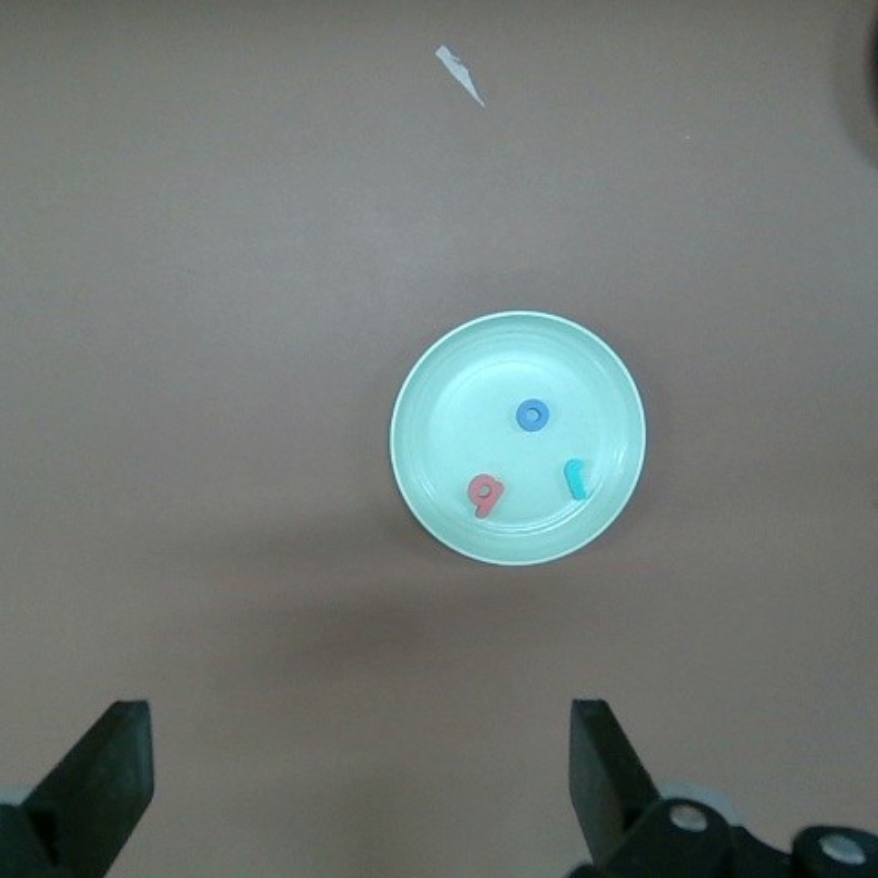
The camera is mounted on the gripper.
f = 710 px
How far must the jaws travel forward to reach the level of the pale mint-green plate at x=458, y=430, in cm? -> 40.6 centimeters or so.
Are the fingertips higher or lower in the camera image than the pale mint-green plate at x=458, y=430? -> In the camera image, the fingertips appear lower than the pale mint-green plate at x=458, y=430.
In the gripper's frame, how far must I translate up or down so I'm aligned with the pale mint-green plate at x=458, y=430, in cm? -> Move the gripper 4.0 centimeters up.
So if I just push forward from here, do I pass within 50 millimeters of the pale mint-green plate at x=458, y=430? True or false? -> False
